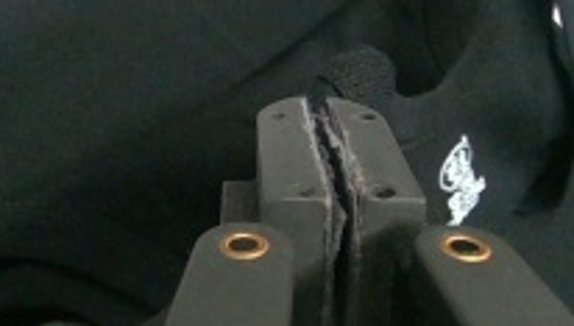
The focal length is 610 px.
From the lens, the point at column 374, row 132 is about 10.6 centimetres away.
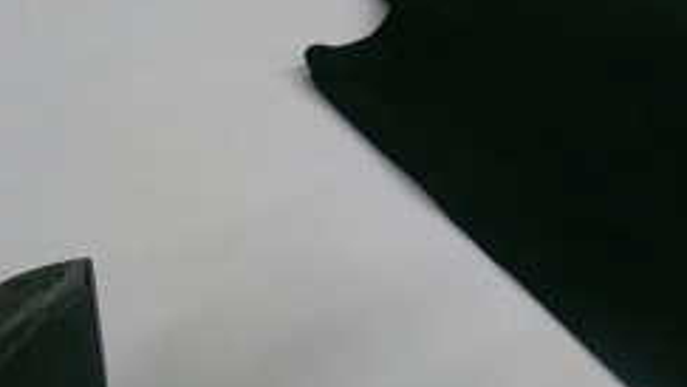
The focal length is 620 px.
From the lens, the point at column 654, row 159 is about 25.1 centimetres away.
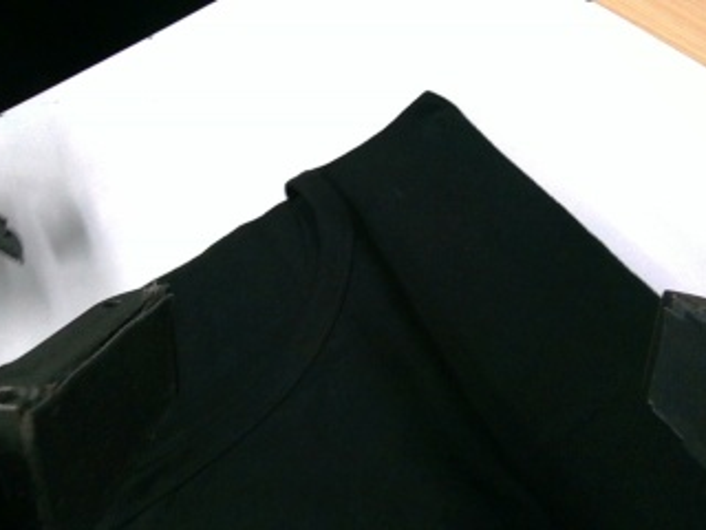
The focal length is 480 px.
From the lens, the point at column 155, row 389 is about 8.3 centimetres away.
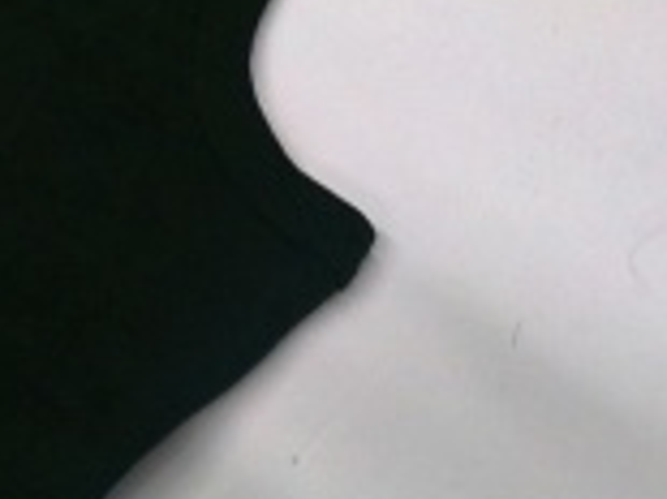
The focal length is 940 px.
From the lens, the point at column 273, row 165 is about 25.0 centimetres away.
